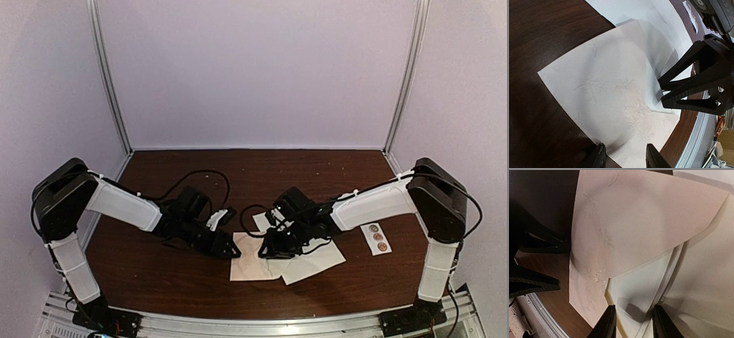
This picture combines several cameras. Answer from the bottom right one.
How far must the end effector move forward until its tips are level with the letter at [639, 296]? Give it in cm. Looks like 0.7 cm.
